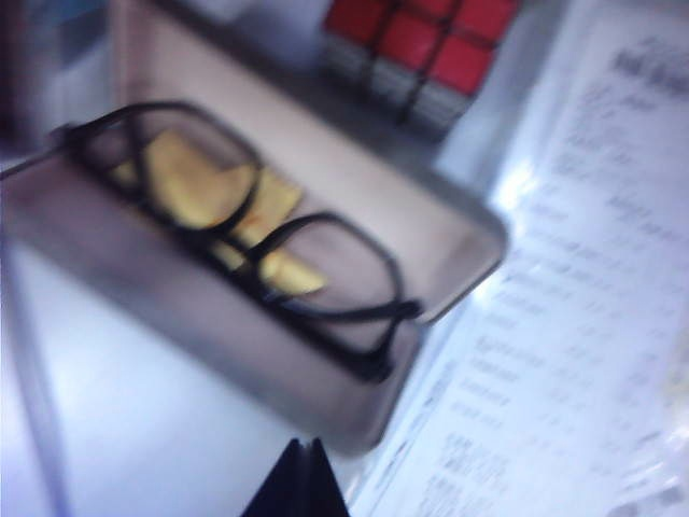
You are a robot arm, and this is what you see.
estimated depth of the spot at <551, 93> (mm) = 216
estimated depth of the spot at <57, 467> (mm) = 219
estimated depth of the spot at <525, 302> (mm) = 210
estimated depth of the spot at <54, 191> (mm) = 205
estimated depth of the spot at <672, 175> (mm) = 211
